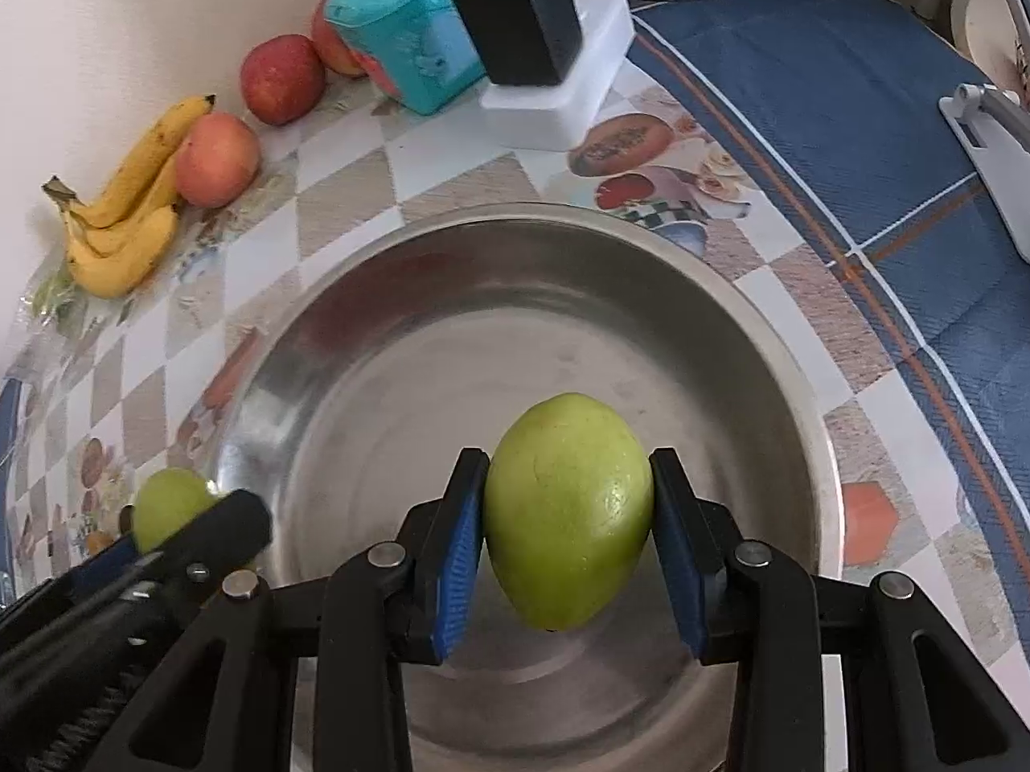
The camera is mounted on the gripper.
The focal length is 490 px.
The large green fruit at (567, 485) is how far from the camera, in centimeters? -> 9.6 centimeters.
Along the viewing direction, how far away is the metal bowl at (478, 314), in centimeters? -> 19.6 centimeters.
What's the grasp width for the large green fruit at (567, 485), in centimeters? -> 3.6 centimeters.
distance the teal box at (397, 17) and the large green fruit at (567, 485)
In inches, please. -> 9.4 inches.
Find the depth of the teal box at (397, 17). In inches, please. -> 8.1 inches.
